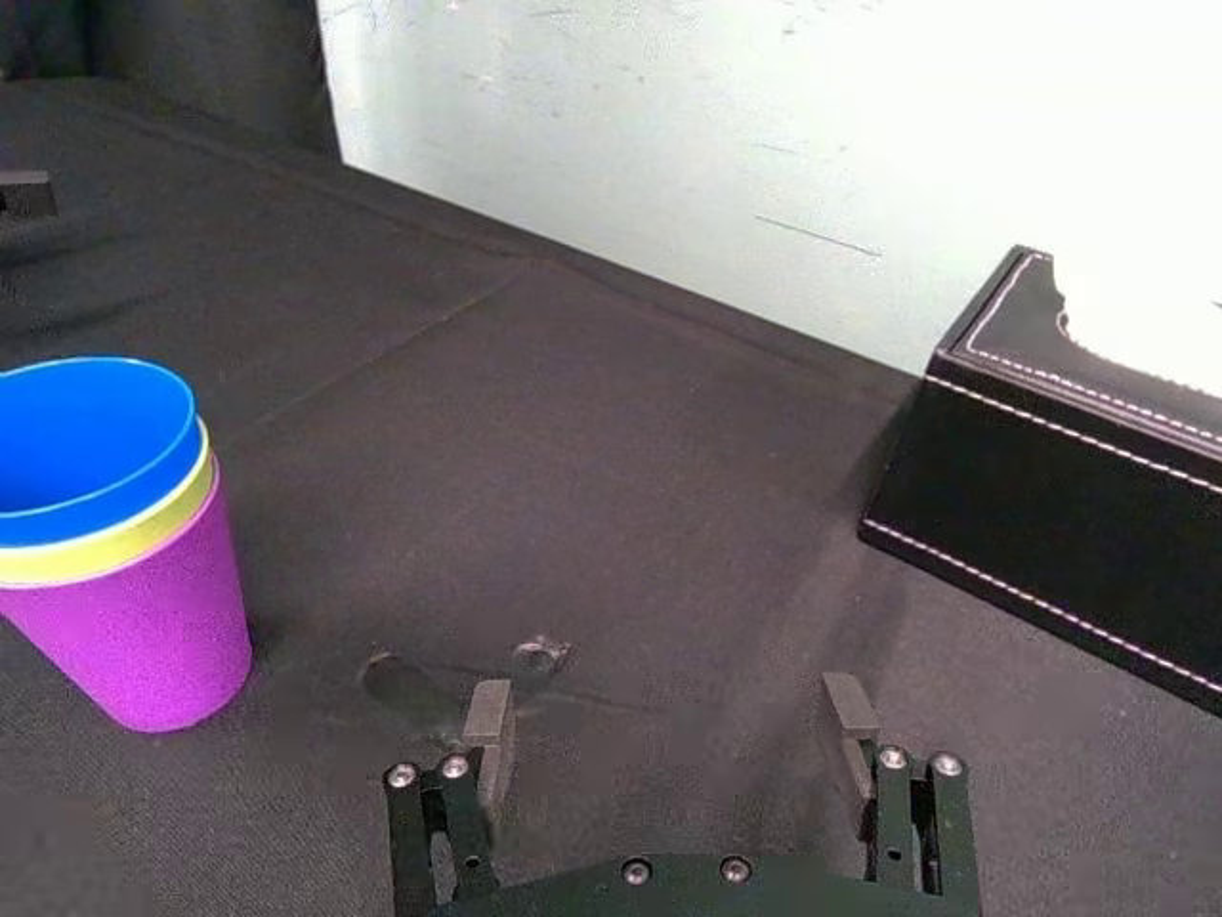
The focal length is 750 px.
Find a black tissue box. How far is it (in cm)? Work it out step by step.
Position in the image: (1051, 482)
Opposite edges: (1034, 621), (1154, 378)
Apparent size = sqrt((1154 - 1034)^2 + (621 - 378)^2) = 271 px
True size: about 10.1 cm
Distance = focal length * true size / apparent size = 750 * 10.1 / 271 = 28.0 cm
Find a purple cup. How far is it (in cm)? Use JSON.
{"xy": [149, 639], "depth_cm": 20.1}
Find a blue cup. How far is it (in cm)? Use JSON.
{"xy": [100, 430], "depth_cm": 21.2}
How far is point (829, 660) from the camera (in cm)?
27.7
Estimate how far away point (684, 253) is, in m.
0.78
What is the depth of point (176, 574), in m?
0.20
